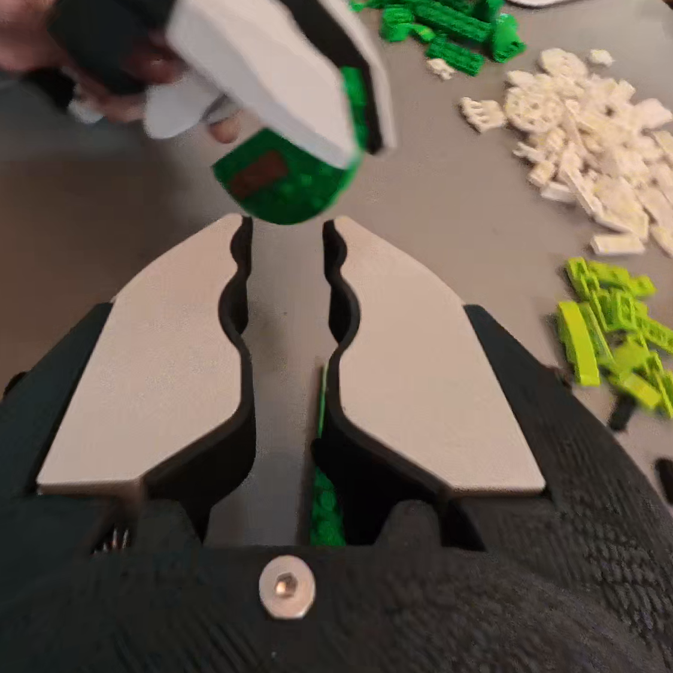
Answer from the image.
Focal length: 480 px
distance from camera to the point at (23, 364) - 6 in
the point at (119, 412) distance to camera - 3 in
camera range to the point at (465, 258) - 8 in
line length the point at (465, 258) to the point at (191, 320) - 6 in
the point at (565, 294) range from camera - 9 in
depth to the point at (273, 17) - 4 in
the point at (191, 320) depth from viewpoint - 4 in
